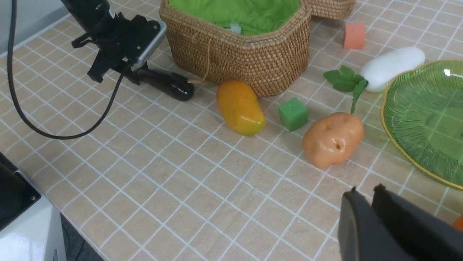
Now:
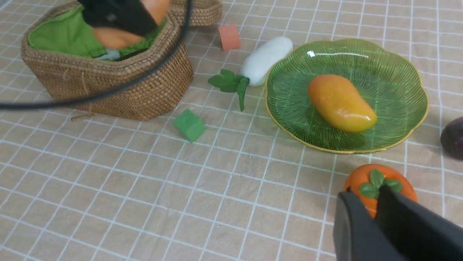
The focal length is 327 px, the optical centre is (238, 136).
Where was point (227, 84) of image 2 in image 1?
[343, 82]
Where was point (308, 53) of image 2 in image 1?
[443, 70]
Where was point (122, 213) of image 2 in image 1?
[210, 178]
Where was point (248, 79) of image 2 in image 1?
[367, 82]
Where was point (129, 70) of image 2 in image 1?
[254, 46]
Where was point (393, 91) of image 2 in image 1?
out of view
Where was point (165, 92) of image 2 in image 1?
[278, 76]
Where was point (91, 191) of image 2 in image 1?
[188, 149]
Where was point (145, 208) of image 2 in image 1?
[232, 180]
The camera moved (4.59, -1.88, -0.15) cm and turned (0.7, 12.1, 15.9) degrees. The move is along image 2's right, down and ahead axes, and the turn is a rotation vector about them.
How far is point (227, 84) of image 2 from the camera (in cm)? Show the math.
Match in image 1: (343, 82)
Lens distortion: small
With the camera's turn undone = (343, 82) rotated by (-0.7, -12.1, -15.9) degrees = (254, 72)
Disparity in x = 254 - 227 = 27 px
Pixels from centre = 254 - 238 = 16 px
Depth = (focal length * move right - pixels from centre * move ahead) / disparity = (327 * 4.59 - 16 * (-0.15)) / 27 = (1500.93 - (-2.4)) / 27 = 1503.33 / 27 = 55.7 cm
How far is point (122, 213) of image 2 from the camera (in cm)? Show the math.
Match in image 1: (210, 178)
Lens distortion: small
With the camera's turn undone = (210, 178) rotated by (-0.7, -12.1, -15.9) degrees = (153, 200)
Disparity in x = 153 - 122 = 31 px
Pixels from centre = 153 - 238 = -85 px
Depth = (focal length * move right - pixels from centre * move ahead) / disparity = (327 * 4.59 - (-85) * (-0.15)) / 31 = (1500.93 - 12.75) / 31 = 1488.18 / 31 = 48.0 cm
